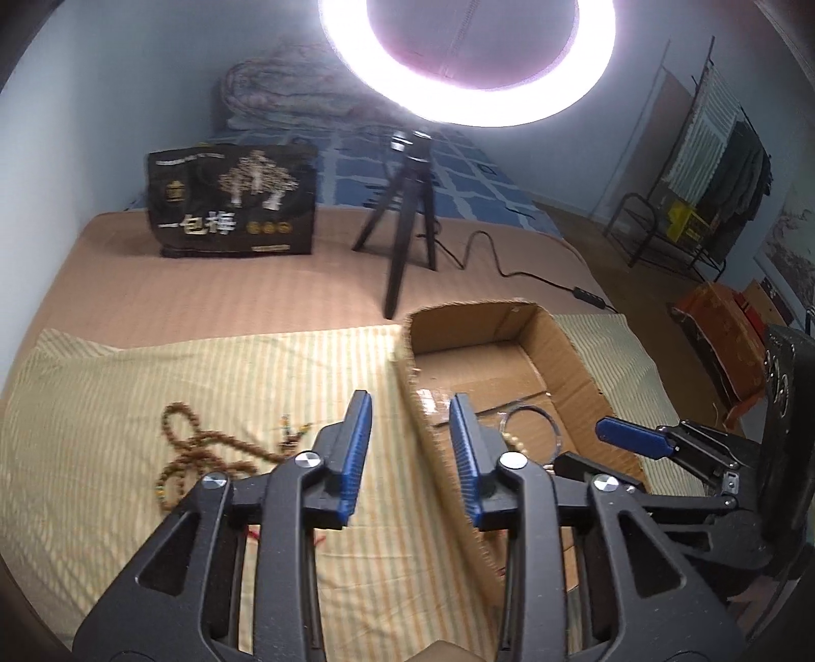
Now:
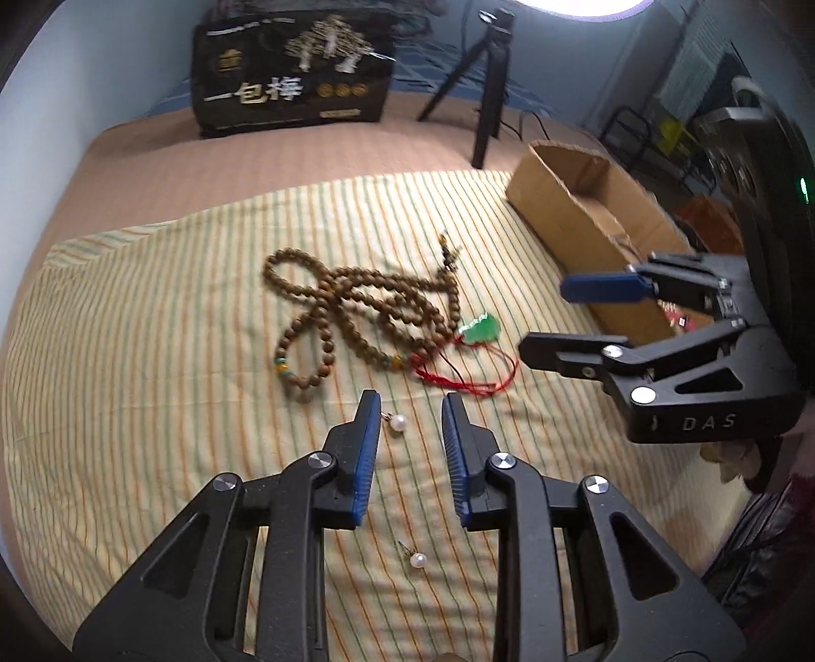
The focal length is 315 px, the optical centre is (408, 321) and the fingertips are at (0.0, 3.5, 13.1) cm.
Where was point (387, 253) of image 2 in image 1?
[248, 421]
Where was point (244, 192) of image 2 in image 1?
[170, 334]
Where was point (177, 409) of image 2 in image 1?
[103, 495]
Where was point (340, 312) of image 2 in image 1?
[199, 465]
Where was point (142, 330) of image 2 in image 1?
[90, 435]
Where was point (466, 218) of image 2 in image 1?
[336, 387]
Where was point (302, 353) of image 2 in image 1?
[171, 487]
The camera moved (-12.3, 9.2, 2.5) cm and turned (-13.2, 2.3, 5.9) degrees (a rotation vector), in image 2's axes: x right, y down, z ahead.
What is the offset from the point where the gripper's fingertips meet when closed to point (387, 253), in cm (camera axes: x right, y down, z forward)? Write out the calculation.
Match in image 1: (248, 421)
Lens distortion: too large to triangulate
Depth ≈ 21.7 cm
Right of the camera = (x − centre x) × depth ÷ focal length = (387 − 408) × 21.7 ÷ 315 = -1.4 cm
Down from the camera = (y − centre y) × depth ÷ focal length = (253 − 321) × 21.7 ÷ 315 = -4.7 cm
From the fingertips = (right, down, depth) − fingertips = (-1.4, -4.7, 21.7) − (0.0, 3.5, 13.1) = (-1.4, -8.2, 8.6) cm
Would the fingertips close on that exact spot? no
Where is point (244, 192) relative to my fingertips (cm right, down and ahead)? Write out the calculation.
Match in image 1: (170, 334)
Lens distortion: too large to triangulate
Depth ≈ 22.6 cm
Right of the camera ≈ -14.0 cm
Down from the camera ≈ -11.0 cm
From the fingertips = (right, down, depth) − fingertips = (-14.0, -11.0, 22.6) − (0.0, 3.5, 13.1) = (-14.0, -14.5, 9.5) cm
Would the fingertips close on that exact spot? no
